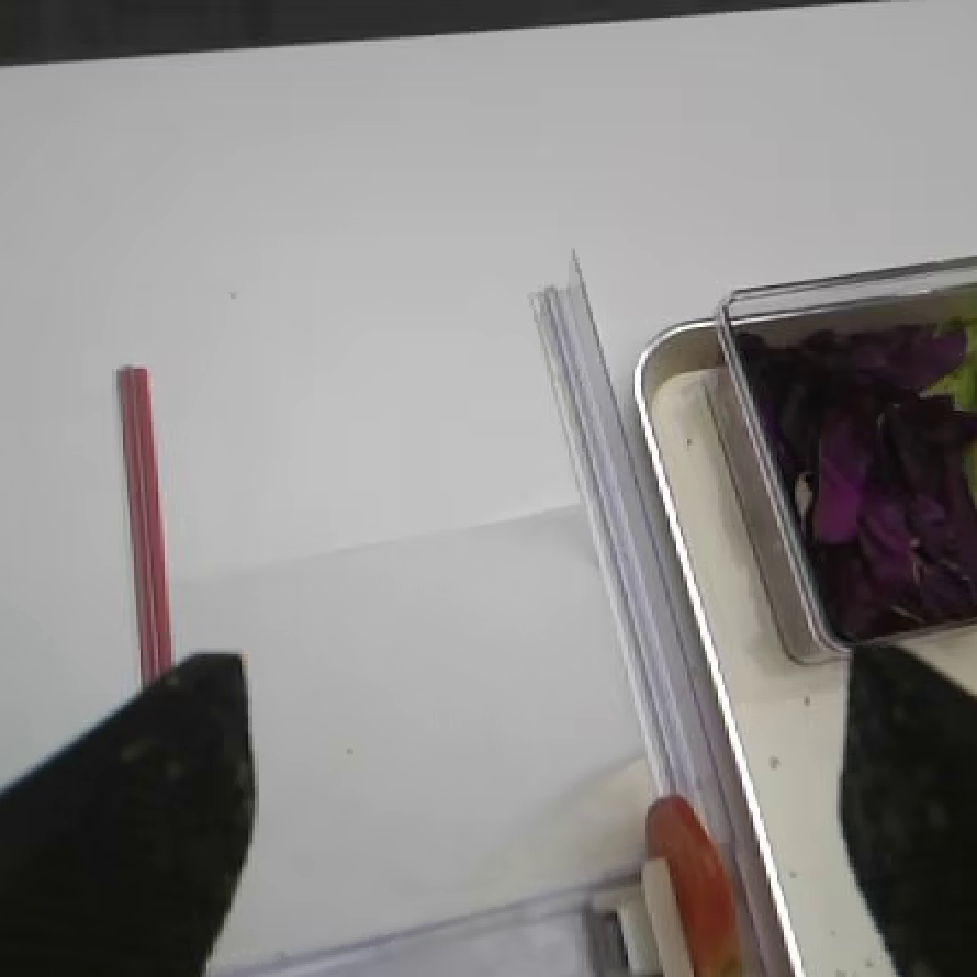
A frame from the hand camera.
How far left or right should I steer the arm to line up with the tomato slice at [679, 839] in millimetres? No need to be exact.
right: 40

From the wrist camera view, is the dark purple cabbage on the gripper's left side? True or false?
false

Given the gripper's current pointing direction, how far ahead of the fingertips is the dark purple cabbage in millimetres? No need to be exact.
242

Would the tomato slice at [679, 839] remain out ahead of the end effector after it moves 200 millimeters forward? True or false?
false

